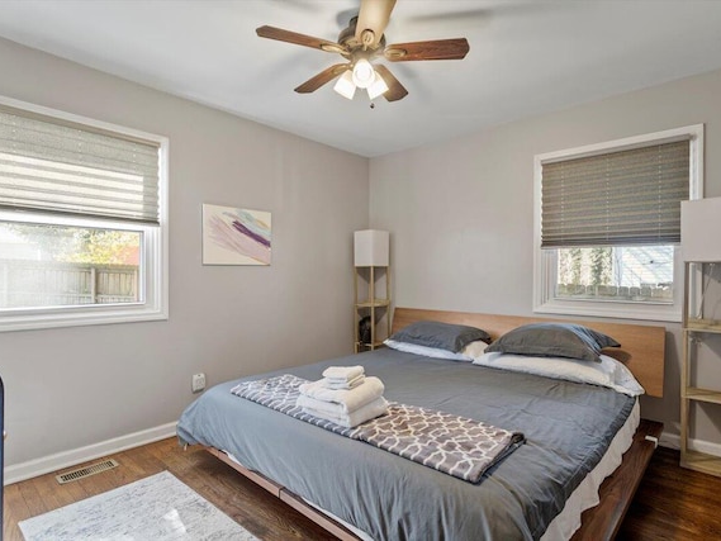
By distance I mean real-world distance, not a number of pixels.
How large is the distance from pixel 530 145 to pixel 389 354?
220cm

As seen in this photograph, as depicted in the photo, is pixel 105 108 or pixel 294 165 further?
pixel 294 165

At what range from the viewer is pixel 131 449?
9.08 ft

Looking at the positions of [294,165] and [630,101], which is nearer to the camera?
[630,101]

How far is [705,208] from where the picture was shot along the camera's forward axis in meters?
2.41

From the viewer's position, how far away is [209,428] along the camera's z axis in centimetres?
230

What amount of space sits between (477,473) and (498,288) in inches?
97.5

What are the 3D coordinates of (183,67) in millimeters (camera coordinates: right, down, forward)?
(-1177, -1344, 2611)

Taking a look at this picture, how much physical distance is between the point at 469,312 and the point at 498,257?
0.59 meters

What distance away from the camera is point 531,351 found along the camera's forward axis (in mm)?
2782

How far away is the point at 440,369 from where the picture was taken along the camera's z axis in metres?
2.98

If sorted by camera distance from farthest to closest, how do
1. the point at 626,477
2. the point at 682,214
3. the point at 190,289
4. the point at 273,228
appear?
the point at 273,228 > the point at 190,289 > the point at 682,214 > the point at 626,477

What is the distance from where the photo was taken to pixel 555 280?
3.39m

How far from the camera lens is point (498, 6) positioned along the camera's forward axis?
202cm

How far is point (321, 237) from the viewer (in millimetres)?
4150

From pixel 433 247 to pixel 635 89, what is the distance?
6.70ft

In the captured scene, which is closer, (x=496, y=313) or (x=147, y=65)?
(x=147, y=65)

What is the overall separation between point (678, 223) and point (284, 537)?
3163 millimetres

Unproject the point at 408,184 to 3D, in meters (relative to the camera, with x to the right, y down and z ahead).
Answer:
(0.52, -0.94, 4.30)

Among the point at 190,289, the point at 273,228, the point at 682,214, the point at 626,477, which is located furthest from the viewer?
the point at 273,228

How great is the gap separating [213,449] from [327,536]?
0.87 meters

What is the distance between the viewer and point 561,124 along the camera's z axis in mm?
3259

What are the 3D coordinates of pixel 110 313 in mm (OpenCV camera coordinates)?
(-1745, 301, 2749)
